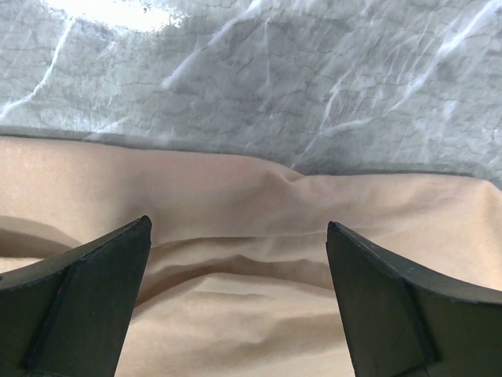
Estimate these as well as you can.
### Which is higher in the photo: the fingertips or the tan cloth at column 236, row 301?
The fingertips.

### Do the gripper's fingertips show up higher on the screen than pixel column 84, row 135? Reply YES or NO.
NO.

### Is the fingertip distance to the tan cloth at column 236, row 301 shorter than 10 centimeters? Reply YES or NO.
YES.

